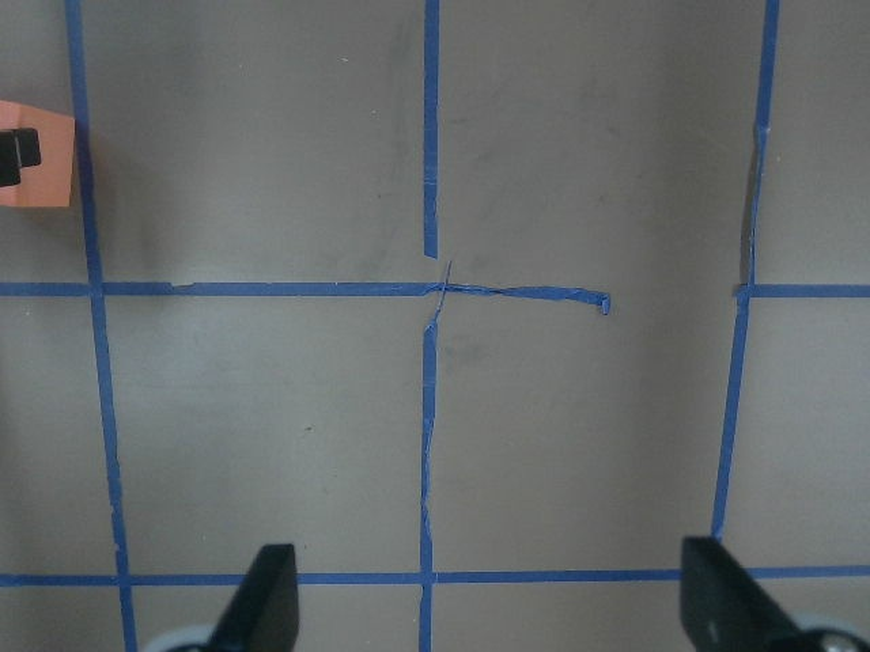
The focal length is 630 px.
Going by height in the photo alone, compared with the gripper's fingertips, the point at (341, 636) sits lower.
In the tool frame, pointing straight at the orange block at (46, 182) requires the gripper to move up.
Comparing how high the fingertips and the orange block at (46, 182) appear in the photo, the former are lower.
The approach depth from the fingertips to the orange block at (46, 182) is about 26.7 cm.
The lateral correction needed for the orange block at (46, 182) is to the left.
